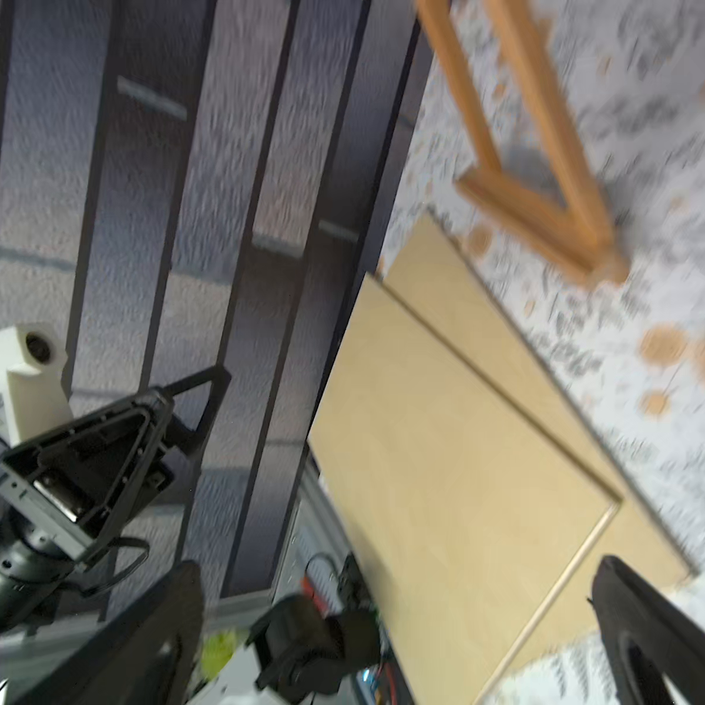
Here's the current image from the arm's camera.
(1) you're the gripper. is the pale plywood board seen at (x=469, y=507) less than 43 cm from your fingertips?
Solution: Yes
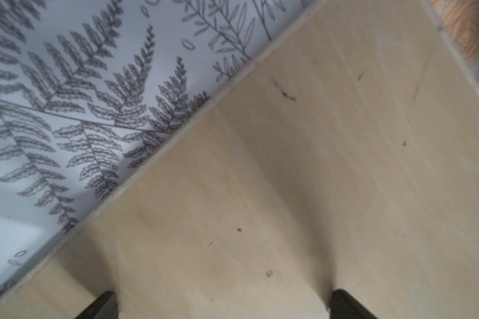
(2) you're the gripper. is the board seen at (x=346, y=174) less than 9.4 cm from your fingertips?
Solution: Yes
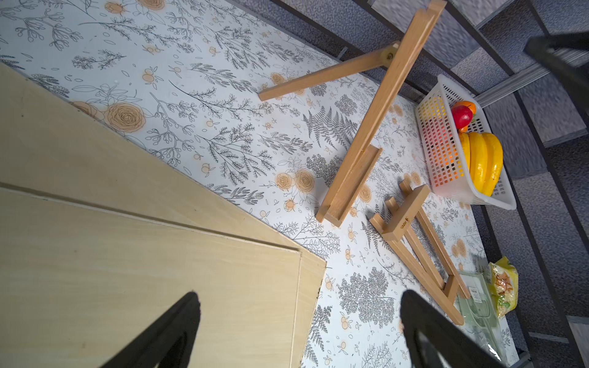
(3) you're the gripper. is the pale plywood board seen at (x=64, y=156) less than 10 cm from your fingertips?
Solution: No
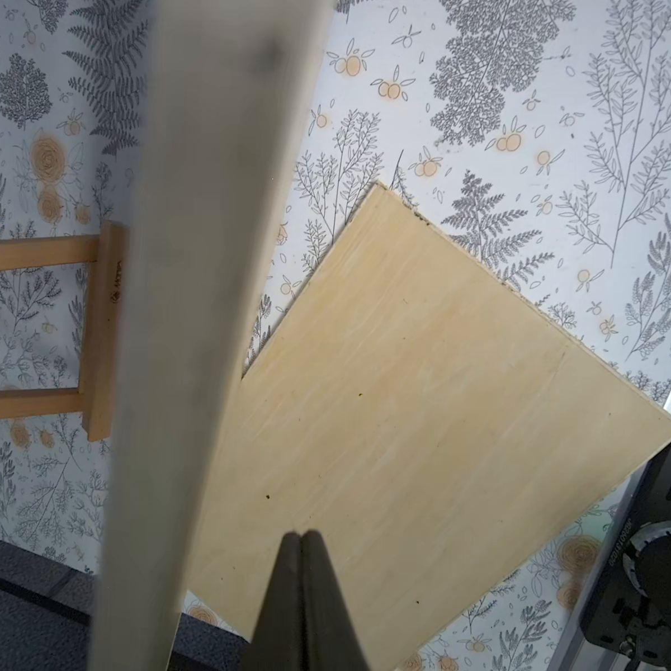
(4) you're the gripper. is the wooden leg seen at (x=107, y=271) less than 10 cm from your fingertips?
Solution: No
